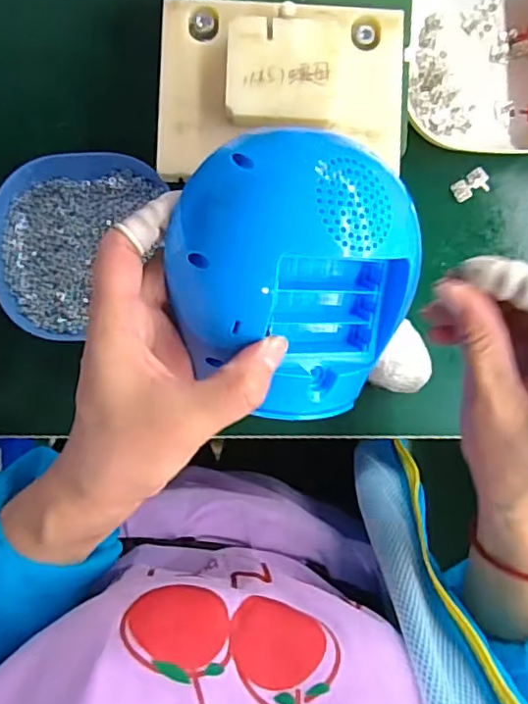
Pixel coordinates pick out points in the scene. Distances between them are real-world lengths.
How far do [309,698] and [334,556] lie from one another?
0.195 meters

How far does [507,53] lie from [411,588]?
383mm

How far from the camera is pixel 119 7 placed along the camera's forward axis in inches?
16.93

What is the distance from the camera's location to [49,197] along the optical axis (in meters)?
0.419

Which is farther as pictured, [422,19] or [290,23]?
[422,19]

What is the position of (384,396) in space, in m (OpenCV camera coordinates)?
(0.087, 0.032, 0.422)

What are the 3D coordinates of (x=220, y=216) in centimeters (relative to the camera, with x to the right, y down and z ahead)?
(-2.1, -6.6, 27.9)

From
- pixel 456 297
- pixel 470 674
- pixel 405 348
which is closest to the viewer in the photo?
pixel 456 297

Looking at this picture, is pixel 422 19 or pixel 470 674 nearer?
pixel 470 674

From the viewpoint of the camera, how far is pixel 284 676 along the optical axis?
26.2cm

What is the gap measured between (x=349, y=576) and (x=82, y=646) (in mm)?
234

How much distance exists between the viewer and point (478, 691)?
279 millimetres

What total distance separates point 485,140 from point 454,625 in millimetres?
334

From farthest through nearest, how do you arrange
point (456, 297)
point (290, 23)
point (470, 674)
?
point (290, 23) → point (470, 674) → point (456, 297)

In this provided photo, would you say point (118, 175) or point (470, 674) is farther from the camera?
point (118, 175)

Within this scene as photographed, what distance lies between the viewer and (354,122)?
0.352 metres

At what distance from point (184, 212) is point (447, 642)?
0.249m

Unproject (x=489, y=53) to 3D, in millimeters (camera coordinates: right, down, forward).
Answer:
(172, -229, 432)

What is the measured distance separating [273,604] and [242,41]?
30.5cm

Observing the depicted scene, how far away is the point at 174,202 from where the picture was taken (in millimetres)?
278

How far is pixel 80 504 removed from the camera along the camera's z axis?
0.862ft

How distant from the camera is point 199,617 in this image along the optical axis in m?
0.276

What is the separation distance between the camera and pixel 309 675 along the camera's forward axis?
26.1 cm
